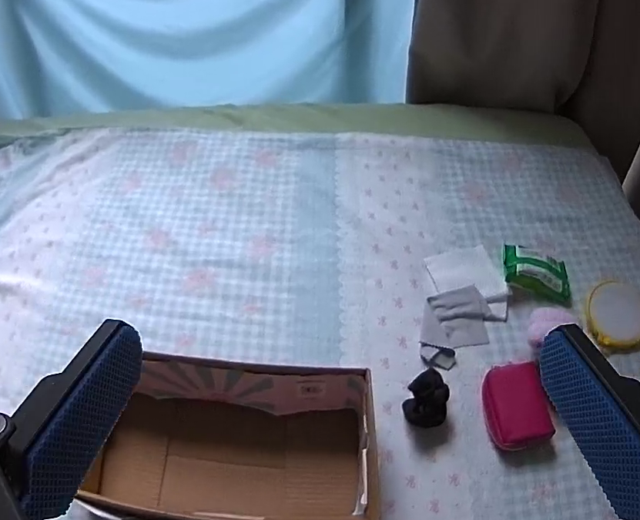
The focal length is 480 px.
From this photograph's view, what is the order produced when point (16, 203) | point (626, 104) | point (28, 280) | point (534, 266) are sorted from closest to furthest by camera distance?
point (534, 266) → point (28, 280) → point (16, 203) → point (626, 104)

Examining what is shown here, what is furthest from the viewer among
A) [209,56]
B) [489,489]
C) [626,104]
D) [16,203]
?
[209,56]

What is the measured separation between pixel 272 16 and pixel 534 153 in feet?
2.204

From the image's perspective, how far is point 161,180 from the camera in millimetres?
800

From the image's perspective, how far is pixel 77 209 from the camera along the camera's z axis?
761 millimetres

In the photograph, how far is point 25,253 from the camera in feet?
2.281

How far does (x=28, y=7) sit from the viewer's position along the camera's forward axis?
37.38 inches

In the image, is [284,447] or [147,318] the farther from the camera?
[147,318]

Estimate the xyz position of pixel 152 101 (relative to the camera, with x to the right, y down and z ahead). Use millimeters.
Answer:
(-462, -418, 1182)

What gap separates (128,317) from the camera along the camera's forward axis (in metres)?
0.627

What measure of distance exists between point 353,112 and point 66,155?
59.5 centimetres

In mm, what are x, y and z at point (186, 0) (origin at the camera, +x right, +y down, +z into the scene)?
(-325, -600, 969)

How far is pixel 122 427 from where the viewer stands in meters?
0.518

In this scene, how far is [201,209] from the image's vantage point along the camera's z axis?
2.486ft

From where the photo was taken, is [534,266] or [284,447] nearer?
[284,447]

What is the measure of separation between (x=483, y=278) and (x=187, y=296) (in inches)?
16.41

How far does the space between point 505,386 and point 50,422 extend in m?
0.519

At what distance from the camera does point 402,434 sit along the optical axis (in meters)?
0.523

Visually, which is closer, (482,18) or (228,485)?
(228,485)

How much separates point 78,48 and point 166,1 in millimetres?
298

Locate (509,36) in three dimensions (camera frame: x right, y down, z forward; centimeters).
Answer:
(37.1, -42.8, 79.9)

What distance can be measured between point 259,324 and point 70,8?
96.4 centimetres

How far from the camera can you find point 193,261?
69.1 cm
